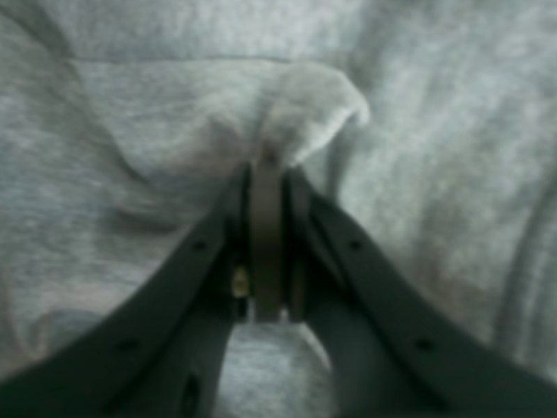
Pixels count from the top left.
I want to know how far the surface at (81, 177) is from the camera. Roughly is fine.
Approximately 13 centimetres
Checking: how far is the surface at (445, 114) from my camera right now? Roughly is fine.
Approximately 13 centimetres
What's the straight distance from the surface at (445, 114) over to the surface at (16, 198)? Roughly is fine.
Approximately 15 centimetres
